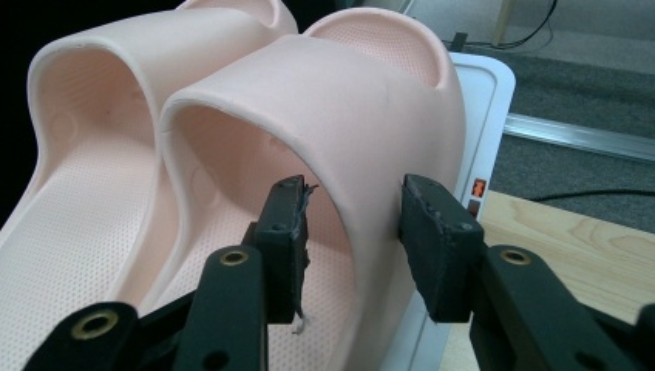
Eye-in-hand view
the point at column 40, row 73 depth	6.4 inches
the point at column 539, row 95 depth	45.5 inches
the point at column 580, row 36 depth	46.7 inches
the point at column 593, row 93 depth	43.8 inches
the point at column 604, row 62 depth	45.8 inches
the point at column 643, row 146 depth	38.6 inches
